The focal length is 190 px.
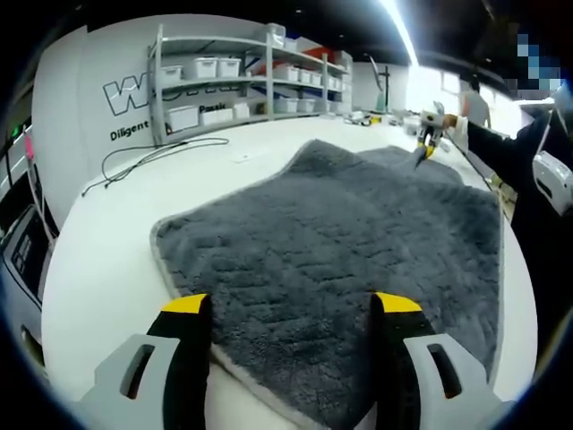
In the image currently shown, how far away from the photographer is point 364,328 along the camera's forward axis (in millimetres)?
97

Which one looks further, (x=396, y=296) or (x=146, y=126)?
(x=146, y=126)

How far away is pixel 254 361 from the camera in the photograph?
0.272ft

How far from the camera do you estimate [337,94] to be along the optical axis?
406.4 centimetres

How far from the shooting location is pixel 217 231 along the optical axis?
0.17m

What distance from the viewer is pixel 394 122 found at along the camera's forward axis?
1.43 metres

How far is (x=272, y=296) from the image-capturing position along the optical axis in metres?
0.12

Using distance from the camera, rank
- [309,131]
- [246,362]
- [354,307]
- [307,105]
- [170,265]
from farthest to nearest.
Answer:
1. [307,105]
2. [309,131]
3. [170,265]
4. [354,307]
5. [246,362]

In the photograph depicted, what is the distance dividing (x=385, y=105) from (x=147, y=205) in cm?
238.2

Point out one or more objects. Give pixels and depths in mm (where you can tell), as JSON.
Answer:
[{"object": "grey towel", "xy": [349, 242], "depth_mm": 165}, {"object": "white worktop", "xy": [116, 251]}]

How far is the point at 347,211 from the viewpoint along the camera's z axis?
205 millimetres

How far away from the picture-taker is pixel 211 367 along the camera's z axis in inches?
3.04

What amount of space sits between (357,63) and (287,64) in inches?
117.31

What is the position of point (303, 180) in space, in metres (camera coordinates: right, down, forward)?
(0.021, -0.049, 0.271)

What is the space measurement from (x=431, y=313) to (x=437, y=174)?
14.95 inches

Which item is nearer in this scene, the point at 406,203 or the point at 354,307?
the point at 354,307

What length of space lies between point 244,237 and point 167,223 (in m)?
0.09

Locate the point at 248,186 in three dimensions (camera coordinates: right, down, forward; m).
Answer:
(-0.059, -0.039, 0.267)
